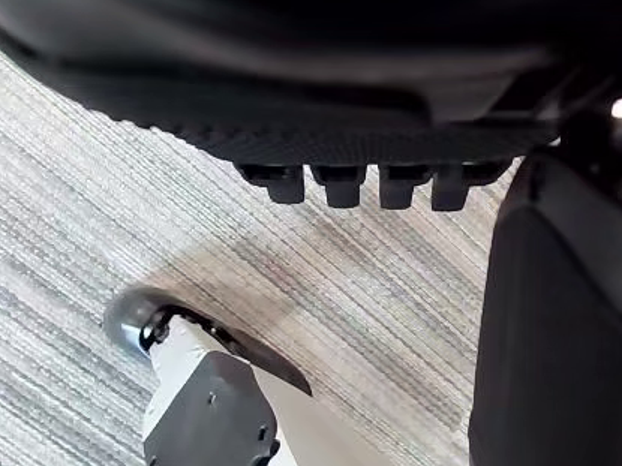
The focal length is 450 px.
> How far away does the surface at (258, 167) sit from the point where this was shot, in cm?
10.9
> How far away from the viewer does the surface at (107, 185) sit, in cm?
44.3
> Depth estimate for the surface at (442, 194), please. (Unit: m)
0.125
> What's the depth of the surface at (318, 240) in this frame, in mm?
470
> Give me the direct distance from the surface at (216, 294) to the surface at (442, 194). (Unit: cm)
34.7
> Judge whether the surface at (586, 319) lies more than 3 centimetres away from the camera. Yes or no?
yes
